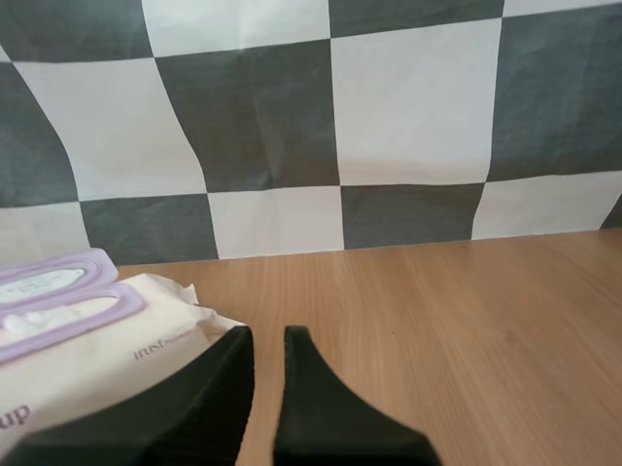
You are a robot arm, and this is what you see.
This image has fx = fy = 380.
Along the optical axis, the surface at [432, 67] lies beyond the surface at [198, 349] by 91 millimetres.
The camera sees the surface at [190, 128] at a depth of 386 millimetres.
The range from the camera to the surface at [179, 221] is 458 millimetres.
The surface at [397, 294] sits 388 millimetres from the camera.
